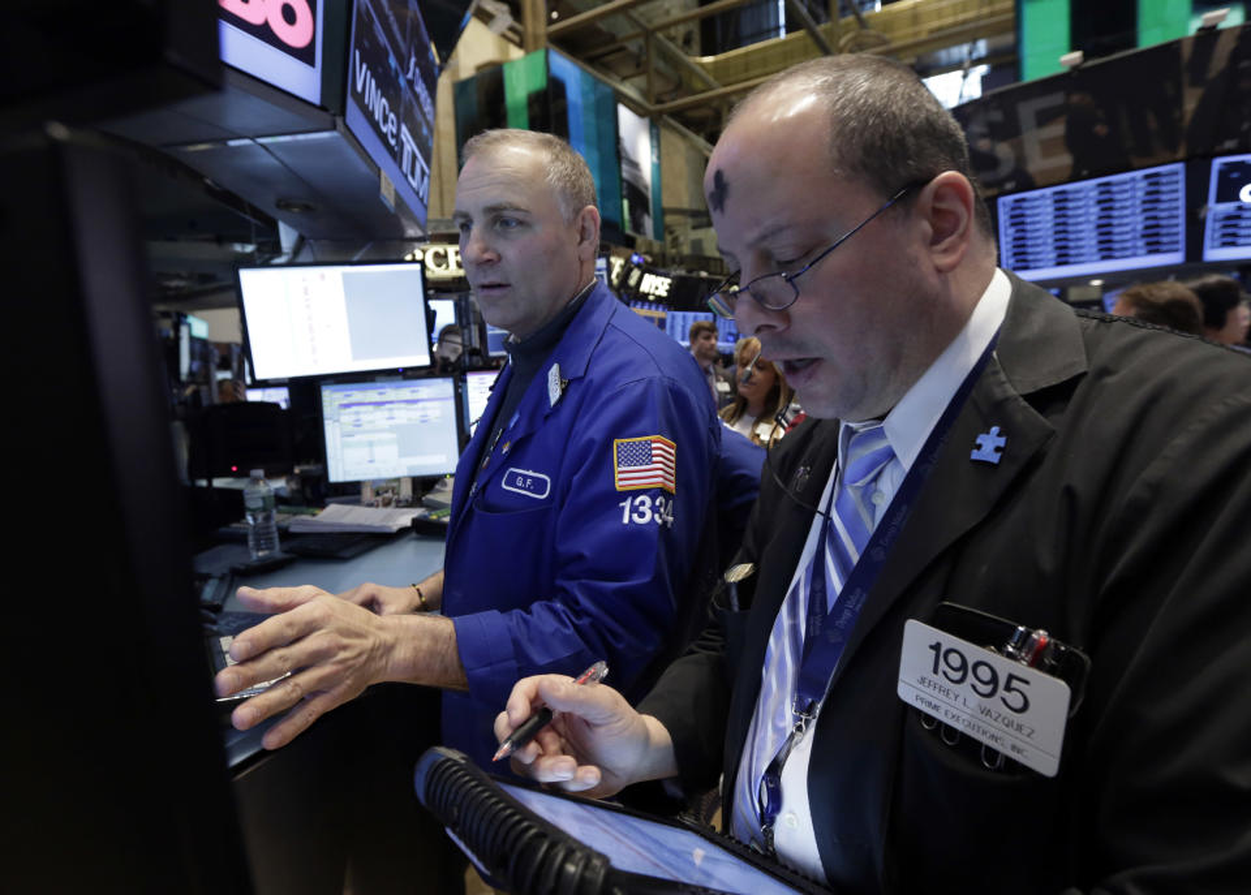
Query: Depth of the papers on desk at pixel 356,519 minus depth of the white id badge at pixel 985,696 in m? A rough figure will do. Answer in a sentence.
Result: The papers on desk at pixel 356,519 sits deeper in the scene than the white id badge at pixel 985,696, by 0.91 metres.
Query: Where along the depth axis is the flat screen monitor at pixel 332,319, counting from the camera in m? A rough figure will do. Answer in a sentence.
Result: In this image, the depth of the flat screen monitor at pixel 332,319 is roughly 1.57 metres.
Query: Is it pixel 0,102 or the lanyard at pixel 850,602 that's farther from the camera? Answer in a sentence.
Result: In terms of distance to the camera, between pixel 0,102 and the lanyard at pixel 850,602 the larger belongs to the lanyard at pixel 850,602.
Query: Camera distance of pixel 585,500 in m? A rough figure will do. Answer in a sentence.
Result: Relative to the camera, pixel 585,500 sits at a depth of 0.80 metres.
Query: Please compare pixel 382,659 and pixel 1213,44 and say which is nearer to the camera. Answer in a sentence.
Result: In the comparison between pixel 382,659 and pixel 1213,44, the closer to the camera is pixel 382,659.
Query: distance the white id badge at pixel 985,696 and the flat screen monitor at pixel 332,319
Give it in m. A rough figure will do. Answer in a sentence.
Result: The distance from the white id badge at pixel 985,696 to the flat screen monitor at pixel 332,319 is 1.38 metres.
